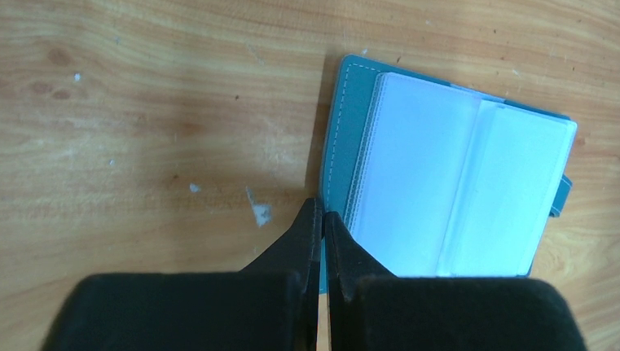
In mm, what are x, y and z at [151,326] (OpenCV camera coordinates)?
(-14, 14, 32)

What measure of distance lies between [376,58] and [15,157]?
0.443 ft

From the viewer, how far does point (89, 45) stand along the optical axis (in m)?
0.114

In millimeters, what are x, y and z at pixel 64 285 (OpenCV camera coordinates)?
(-86, 39, 127)

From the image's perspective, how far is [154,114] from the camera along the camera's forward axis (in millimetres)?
125

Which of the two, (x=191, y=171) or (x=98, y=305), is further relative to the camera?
(x=191, y=171)

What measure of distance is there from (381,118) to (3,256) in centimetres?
14.1

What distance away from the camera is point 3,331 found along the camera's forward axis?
0.406ft

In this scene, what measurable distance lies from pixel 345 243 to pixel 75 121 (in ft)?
0.313

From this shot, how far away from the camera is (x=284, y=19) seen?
0.439 feet

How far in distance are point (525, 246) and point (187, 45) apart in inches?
7.69

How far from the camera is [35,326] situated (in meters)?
0.127

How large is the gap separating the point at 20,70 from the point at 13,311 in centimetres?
8.0

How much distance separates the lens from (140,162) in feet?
0.417

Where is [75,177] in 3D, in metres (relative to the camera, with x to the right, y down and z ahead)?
(-0.078, 0.001, 0.121)

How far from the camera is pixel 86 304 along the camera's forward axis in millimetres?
33

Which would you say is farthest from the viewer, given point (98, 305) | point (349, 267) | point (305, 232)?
point (305, 232)

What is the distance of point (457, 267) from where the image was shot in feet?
0.580

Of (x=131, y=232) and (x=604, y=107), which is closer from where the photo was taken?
(x=131, y=232)

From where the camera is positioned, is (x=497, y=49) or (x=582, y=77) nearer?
(x=497, y=49)

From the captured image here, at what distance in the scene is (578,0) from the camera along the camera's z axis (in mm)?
190

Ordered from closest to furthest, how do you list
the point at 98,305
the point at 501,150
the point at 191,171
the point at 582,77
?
the point at 98,305 < the point at 191,171 < the point at 501,150 < the point at 582,77

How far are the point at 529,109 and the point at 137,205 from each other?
19.8cm
